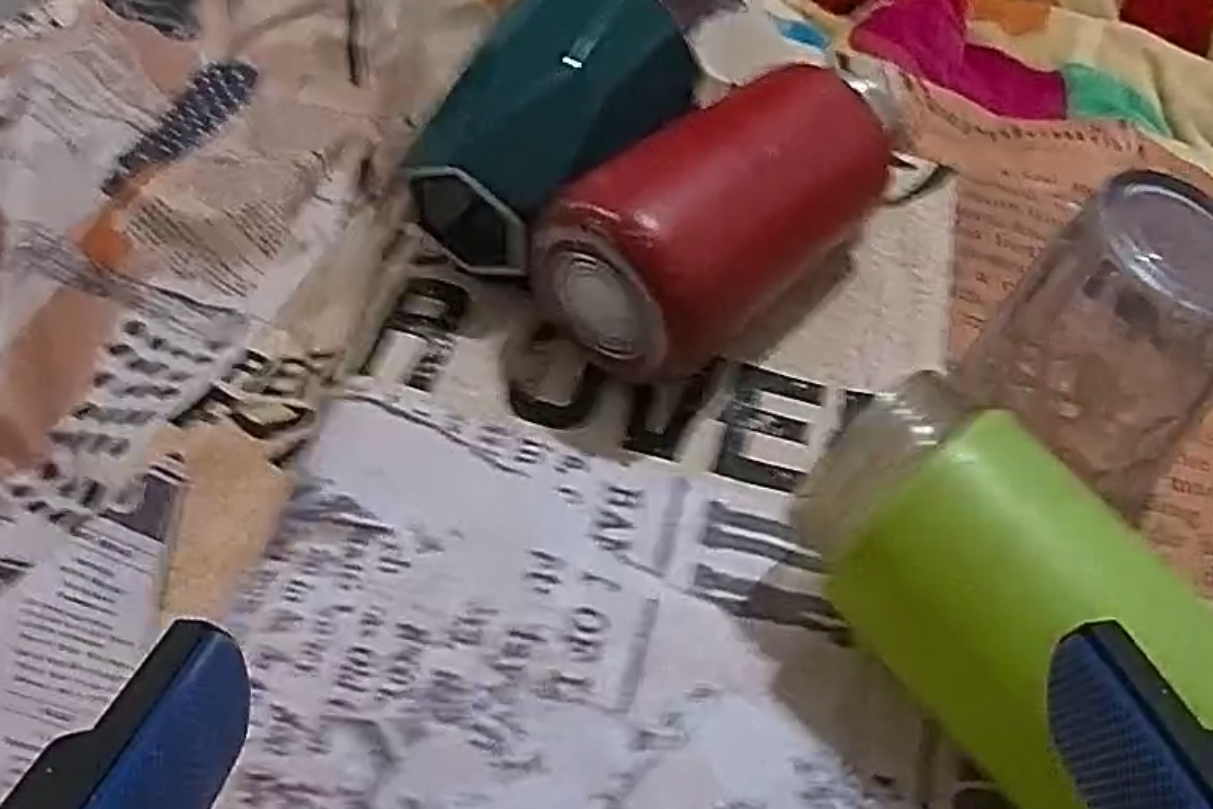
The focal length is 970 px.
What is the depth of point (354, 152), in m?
0.508
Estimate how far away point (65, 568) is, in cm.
26.3
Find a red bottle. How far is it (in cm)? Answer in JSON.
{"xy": [659, 257], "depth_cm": 24.0}
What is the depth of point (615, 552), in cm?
24.5
